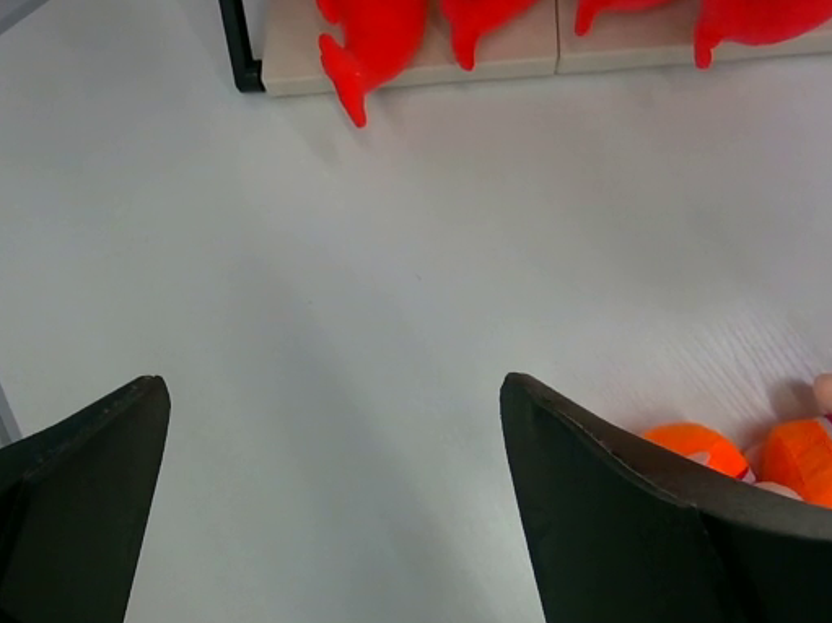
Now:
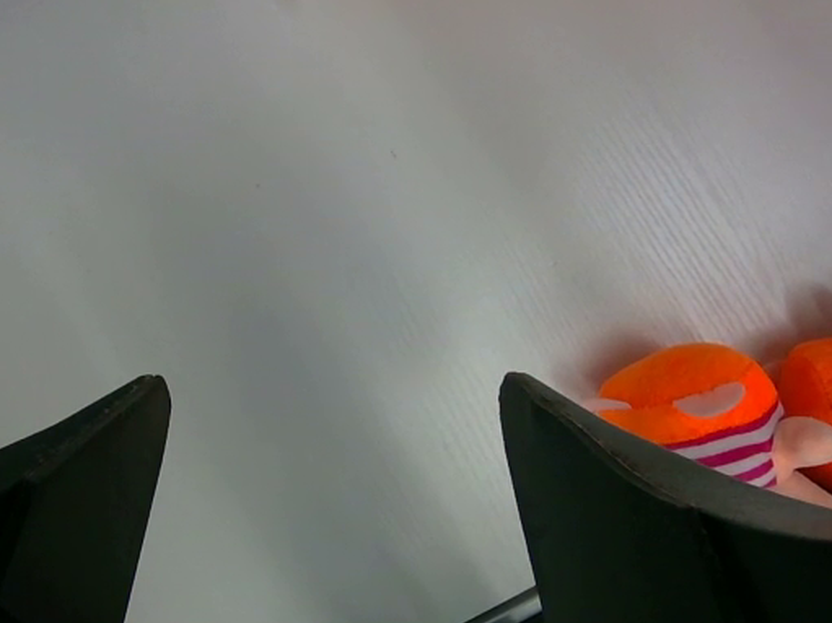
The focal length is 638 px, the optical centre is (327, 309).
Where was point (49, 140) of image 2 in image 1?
[151, 271]
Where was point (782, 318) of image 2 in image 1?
[765, 408]
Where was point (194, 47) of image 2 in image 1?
[263, 200]
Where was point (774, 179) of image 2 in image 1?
[740, 288]
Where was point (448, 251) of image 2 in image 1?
[466, 353]
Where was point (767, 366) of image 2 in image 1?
[752, 448]
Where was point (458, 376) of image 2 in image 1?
[478, 459]
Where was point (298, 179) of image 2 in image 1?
[343, 297]
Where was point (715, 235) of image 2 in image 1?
[694, 335]
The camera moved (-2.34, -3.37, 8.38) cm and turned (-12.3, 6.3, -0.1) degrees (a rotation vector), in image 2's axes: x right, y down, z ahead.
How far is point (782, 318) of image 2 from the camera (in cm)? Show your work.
Match in image 1: (765, 408)
Lens distortion: small
Without the rotation = (765, 408) rotated by (12.3, -6.3, 0.1) degrees = (665, 269)
Parallax in x = 665 - 782 = -117 px
Pixels from centre = 665 - 327 = 338 px
Depth = (focal length * move right - pixels from centre * move ahead) / parallax = (638 * (-2.34) - 338 * 8.38) / (-117) = (-1492.92 - 2832.44) / (-117) = -4325.36 / (-117) = 37.0 cm
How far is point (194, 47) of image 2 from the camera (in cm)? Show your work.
Match in image 1: (263, 200)
Lens distortion: small
Without the rotation = (263, 200) rotated by (12.3, -6.3, 0.1) degrees = (185, 48)
Parallax in x = 185 - 194 = -9 px, too small to triangulate
Depth by eye ~ 39.9 cm
